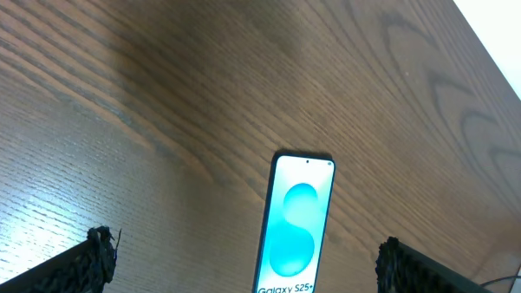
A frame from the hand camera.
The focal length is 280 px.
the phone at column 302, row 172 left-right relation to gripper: Right.
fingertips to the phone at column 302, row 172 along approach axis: 18.2 centimeters.
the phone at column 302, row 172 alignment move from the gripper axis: Right 5.8 centimeters and down 6.9 centimeters.
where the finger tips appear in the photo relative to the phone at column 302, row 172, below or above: Below.
